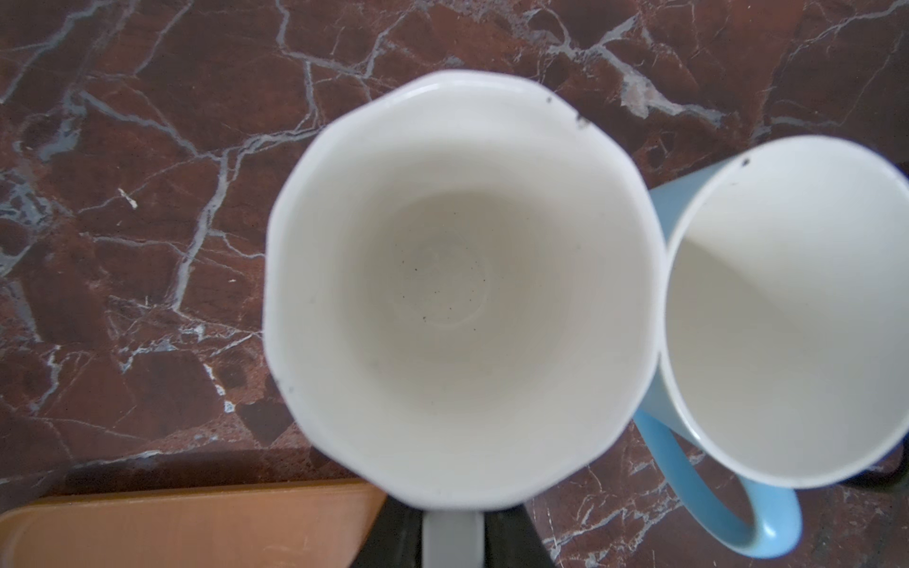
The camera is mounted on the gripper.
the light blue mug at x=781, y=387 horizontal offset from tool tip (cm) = 10.6 to the right
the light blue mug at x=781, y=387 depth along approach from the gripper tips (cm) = 1.4
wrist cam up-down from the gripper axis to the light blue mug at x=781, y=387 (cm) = 1.4 up
